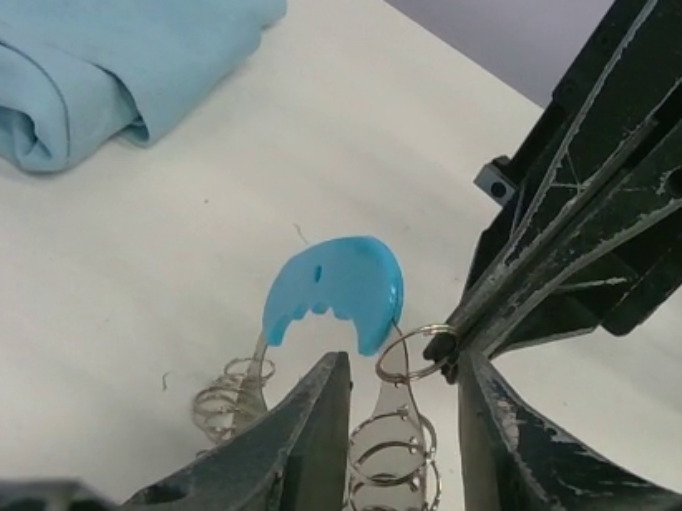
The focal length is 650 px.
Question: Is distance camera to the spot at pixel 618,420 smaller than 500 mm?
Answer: Yes

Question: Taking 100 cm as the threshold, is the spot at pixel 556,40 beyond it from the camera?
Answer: No

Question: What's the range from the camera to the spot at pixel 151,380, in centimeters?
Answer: 31 cm

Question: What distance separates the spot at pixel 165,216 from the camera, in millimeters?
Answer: 376 mm

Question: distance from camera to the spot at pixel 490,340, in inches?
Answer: 6 in

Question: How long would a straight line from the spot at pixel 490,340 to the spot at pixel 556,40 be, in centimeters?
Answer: 61 cm

